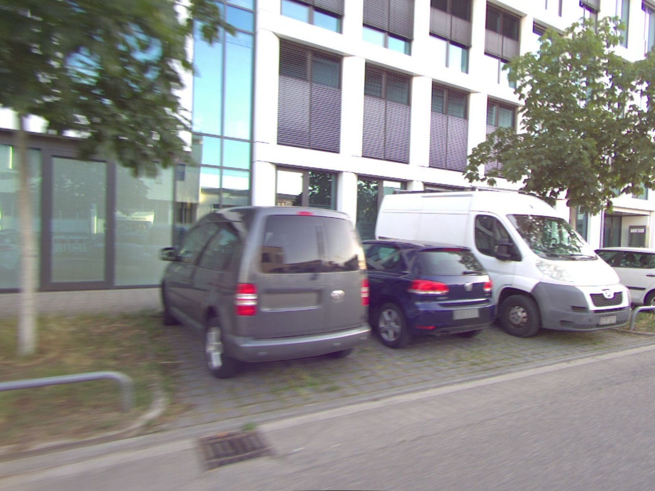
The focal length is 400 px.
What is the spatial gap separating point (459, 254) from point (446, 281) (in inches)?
21.7

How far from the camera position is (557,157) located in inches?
343

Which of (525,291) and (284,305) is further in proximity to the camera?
(525,291)

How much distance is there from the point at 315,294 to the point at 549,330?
15.1 feet

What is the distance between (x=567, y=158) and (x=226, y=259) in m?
6.66

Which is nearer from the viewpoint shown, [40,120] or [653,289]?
[40,120]

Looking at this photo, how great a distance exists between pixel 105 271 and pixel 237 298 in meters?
7.31

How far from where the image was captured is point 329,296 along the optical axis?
430cm

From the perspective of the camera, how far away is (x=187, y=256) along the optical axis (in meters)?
6.15

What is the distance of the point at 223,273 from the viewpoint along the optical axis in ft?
13.4

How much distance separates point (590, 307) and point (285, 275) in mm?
5118

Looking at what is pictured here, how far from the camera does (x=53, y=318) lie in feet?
19.7

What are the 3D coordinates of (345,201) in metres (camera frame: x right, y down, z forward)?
(0.56, -1.28, 12.29)

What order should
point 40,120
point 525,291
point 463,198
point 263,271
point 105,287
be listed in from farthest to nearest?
point 105,287
point 463,198
point 525,291
point 40,120
point 263,271

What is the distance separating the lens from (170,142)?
5.67 metres

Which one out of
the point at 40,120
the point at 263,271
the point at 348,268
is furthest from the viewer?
the point at 40,120

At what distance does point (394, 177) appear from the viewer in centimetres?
1351

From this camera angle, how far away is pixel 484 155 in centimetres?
972

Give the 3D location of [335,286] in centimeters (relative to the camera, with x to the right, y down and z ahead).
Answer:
(8, 42, 432)

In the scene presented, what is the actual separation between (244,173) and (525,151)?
7083 mm

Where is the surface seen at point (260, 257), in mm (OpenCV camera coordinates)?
(-669, 117, 4098)

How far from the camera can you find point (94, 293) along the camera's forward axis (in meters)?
8.85

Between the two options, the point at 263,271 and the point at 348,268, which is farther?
the point at 348,268
